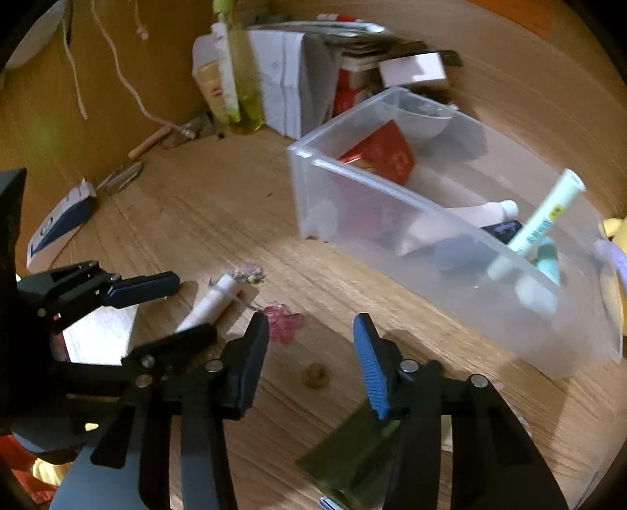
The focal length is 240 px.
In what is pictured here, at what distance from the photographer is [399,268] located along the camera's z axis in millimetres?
146

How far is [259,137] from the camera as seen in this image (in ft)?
0.897

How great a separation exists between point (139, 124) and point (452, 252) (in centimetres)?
42.2

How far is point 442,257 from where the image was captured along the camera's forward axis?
11.2 centimetres

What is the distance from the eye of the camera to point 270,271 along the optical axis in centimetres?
16.8

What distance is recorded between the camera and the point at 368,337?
94mm

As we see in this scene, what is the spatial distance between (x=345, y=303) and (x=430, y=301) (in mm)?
60

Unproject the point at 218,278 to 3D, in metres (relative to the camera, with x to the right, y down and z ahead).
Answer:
(-0.066, 0.013, 0.167)

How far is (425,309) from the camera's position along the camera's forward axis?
0.481 feet

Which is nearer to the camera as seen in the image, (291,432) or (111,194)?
(291,432)

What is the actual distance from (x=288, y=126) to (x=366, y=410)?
0.280 metres

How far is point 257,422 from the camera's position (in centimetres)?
11.3

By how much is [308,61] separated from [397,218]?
18.8 centimetres

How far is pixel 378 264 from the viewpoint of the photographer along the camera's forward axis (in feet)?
0.519

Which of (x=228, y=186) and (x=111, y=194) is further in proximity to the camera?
(x=111, y=194)

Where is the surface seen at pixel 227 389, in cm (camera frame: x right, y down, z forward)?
(-2.7, 4.2, 6.8)

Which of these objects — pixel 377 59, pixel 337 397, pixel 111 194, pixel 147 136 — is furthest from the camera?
pixel 147 136
